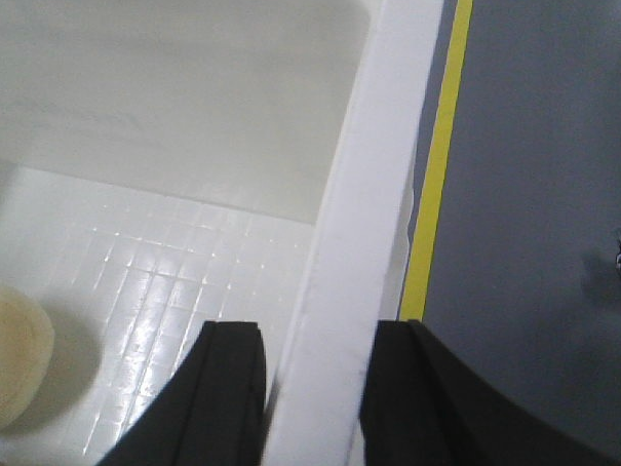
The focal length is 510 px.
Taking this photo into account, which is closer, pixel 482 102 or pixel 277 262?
pixel 277 262

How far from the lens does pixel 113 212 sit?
367 millimetres

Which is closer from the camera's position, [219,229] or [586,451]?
[586,451]

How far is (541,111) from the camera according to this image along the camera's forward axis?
3.540ft

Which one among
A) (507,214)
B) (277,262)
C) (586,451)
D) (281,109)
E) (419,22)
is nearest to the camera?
(586,451)

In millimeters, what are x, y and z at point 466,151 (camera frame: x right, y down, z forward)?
(374, -196, 1215)

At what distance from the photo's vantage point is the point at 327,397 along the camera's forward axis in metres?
0.094

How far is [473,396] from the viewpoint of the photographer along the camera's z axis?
81 millimetres

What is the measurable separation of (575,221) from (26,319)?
3.782 ft

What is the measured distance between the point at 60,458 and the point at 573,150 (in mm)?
1056

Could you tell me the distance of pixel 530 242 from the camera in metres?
1.152

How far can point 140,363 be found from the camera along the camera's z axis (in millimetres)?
330

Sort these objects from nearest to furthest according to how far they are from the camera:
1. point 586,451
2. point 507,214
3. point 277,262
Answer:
point 586,451 → point 277,262 → point 507,214

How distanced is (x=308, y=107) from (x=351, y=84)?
0.085ft

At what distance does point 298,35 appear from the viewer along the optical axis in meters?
0.191

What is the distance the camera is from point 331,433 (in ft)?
0.302

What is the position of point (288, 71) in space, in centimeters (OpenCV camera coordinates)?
(-0.9, -6.7, 21.0)

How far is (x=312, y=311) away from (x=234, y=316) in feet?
0.782

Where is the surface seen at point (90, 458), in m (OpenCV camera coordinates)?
(-0.134, 0.137, 0.315)

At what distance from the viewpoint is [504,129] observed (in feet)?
4.063

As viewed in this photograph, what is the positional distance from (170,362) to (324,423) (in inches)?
10.13

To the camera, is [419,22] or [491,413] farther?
[419,22]

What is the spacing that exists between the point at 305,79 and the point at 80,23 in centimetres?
9.7
